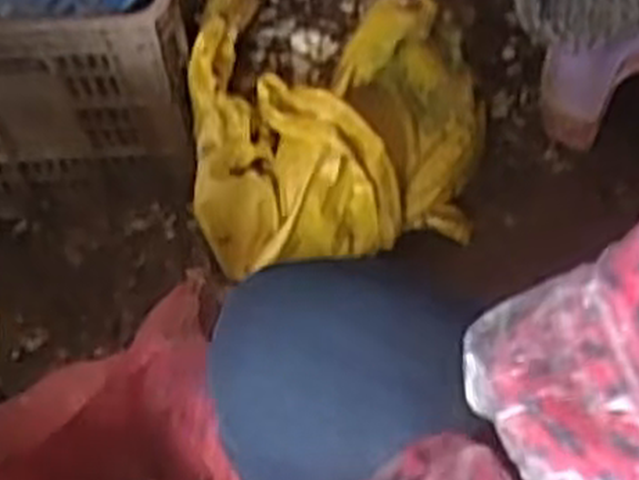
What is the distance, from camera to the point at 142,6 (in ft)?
3.27

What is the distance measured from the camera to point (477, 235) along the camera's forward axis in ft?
3.71

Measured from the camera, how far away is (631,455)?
0.36m

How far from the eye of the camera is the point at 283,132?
1004 mm

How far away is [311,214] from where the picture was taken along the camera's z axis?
1003 millimetres

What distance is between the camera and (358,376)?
0.50 metres

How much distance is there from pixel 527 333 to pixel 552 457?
0.167 ft

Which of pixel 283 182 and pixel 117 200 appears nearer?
pixel 283 182

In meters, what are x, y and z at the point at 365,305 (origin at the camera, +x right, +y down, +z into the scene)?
(0.023, 0.033, 0.517)

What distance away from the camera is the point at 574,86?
3.660 ft

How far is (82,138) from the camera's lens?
1.12m

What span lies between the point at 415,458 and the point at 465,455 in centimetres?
2.3

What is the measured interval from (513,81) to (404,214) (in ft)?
1.04

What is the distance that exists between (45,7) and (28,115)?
133mm

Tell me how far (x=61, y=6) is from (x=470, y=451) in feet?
2.48

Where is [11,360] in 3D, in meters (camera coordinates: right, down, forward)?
(-0.325, 0.126, 1.093)

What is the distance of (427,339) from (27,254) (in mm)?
775

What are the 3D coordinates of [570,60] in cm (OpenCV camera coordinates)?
(26.4, -19.0, 106.8)

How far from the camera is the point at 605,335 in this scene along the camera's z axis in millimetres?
377
